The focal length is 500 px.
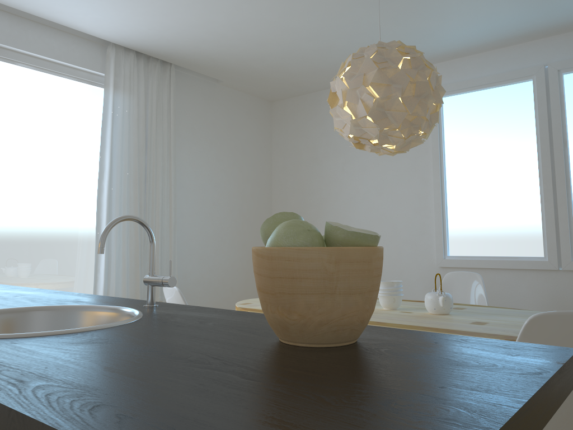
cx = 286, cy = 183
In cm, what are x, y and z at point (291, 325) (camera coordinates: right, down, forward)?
(1, 20, 70)

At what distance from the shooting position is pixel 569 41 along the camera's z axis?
380 centimetres

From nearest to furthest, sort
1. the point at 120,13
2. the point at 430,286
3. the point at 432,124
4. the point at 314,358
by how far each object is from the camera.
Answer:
the point at 314,358 < the point at 432,124 < the point at 120,13 < the point at 430,286

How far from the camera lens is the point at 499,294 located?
394 cm

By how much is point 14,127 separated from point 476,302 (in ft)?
11.3

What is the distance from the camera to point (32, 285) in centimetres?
352

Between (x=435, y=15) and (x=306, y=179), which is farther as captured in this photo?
(x=306, y=179)

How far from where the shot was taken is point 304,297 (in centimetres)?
68

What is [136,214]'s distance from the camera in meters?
4.00

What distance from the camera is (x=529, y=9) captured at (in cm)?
343

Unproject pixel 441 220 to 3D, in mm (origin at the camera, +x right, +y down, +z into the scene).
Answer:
(1326, 313, 4244)

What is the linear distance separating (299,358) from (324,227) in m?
4.43

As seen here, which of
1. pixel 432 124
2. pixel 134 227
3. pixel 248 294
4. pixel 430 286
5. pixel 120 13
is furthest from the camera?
pixel 248 294

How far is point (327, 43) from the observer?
157 inches

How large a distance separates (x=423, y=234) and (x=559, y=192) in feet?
3.72

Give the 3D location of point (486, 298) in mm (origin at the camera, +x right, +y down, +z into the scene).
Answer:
(1337, 764, 3309)

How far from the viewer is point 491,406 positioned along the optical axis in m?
0.45

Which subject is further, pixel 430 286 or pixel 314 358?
pixel 430 286

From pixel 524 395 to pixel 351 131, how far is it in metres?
2.23

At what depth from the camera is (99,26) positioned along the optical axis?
3.67 metres

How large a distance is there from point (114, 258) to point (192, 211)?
96 centimetres

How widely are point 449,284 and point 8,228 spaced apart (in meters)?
3.11

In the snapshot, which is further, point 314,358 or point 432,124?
point 432,124
